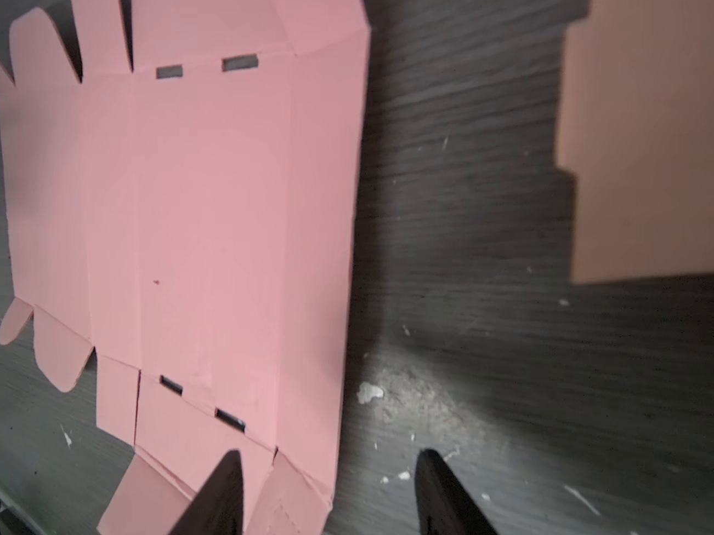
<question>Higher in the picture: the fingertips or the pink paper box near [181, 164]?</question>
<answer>The pink paper box near [181, 164] is higher in the picture.</answer>
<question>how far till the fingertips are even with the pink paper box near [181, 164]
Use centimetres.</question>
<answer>Approximately 10.2 cm.</answer>
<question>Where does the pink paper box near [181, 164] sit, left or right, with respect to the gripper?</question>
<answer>I'm going with left.</answer>
